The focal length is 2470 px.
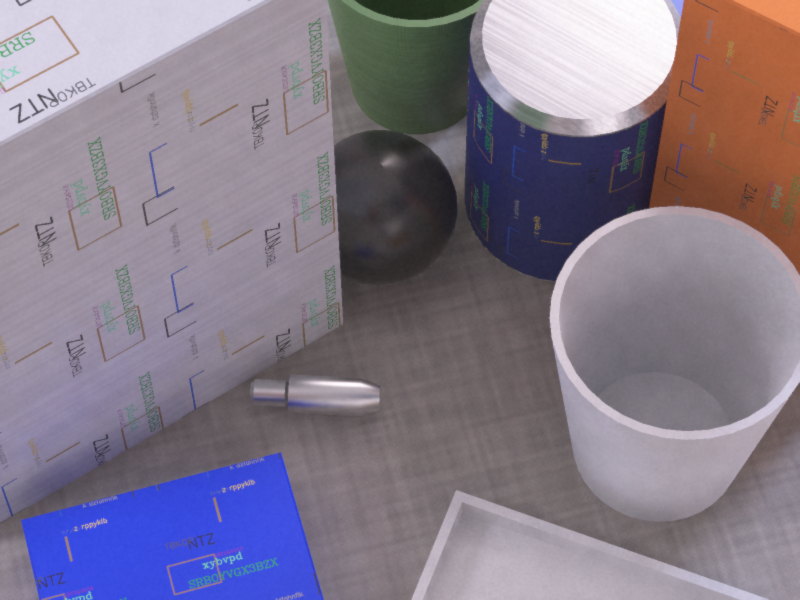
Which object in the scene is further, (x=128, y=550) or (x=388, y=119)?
(x=388, y=119)

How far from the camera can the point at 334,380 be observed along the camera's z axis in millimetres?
883

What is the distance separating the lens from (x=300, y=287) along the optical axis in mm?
865

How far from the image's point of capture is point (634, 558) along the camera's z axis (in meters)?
0.851

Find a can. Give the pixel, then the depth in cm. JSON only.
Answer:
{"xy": [563, 121], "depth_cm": 82.2}

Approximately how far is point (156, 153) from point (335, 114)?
221 mm

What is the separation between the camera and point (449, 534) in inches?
33.75

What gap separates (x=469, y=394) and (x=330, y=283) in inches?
2.63

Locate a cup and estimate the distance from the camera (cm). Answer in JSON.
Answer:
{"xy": [673, 355], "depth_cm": 88.5}

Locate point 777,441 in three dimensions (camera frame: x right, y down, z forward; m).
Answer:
(0.136, 0.051, 0.886)

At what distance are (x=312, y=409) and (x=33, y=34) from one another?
0.224 metres

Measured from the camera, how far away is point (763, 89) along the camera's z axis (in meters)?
0.784

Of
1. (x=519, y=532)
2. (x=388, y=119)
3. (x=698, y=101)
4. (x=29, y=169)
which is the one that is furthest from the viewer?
(x=388, y=119)

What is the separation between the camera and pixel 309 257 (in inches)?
33.50

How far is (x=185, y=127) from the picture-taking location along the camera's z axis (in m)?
0.738

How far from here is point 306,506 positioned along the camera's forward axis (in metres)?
0.875

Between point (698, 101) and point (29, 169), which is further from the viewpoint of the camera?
point (698, 101)

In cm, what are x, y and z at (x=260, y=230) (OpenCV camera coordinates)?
(-4.6, -2.3, 81.5)

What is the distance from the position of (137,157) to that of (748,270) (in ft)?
0.719
